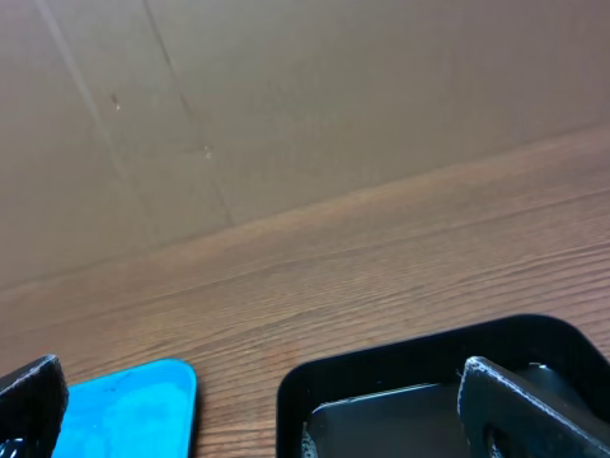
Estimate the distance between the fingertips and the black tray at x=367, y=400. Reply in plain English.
The separation between the fingertips and the black tray at x=367, y=400 measures 22.7 centimeters.
